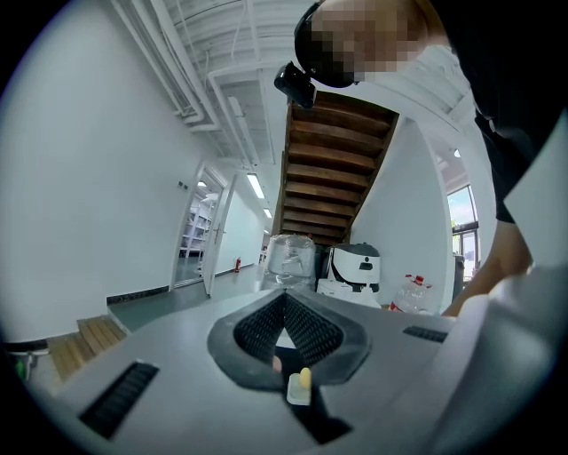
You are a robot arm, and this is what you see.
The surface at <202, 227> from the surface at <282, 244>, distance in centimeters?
Approximately 465 cm
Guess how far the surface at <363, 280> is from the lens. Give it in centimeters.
Approximately 117 cm
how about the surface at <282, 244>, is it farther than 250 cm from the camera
No
